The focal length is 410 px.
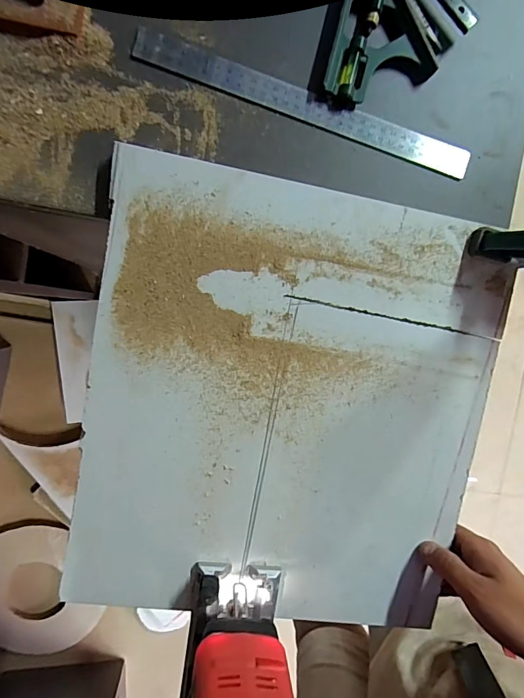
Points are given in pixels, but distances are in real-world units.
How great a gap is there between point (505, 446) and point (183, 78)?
4.380 ft

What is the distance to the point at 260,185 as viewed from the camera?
0.34 metres

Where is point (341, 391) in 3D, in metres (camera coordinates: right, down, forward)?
(0.072, 0.039, 0.368)

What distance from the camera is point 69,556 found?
35.3 centimetres

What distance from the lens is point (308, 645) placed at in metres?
0.64

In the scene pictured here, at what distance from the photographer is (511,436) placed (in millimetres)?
1254

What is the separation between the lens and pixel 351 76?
35.0 centimetres

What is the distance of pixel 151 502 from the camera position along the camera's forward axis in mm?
358

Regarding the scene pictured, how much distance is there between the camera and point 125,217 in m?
0.33

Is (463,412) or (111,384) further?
(463,412)

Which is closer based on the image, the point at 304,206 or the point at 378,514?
the point at 304,206

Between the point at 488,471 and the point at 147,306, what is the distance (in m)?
1.31

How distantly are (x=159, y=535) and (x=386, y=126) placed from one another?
1.370 feet

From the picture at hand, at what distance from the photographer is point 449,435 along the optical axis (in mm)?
386

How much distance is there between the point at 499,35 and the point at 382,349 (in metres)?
0.30

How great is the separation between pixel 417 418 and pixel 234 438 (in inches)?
6.76

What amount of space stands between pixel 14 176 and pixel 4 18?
11.4 centimetres

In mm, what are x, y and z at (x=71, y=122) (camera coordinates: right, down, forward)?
(-157, -186, 335)

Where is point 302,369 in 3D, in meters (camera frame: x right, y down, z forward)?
(0.036, 0.018, 0.361)

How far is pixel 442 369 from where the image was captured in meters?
0.38
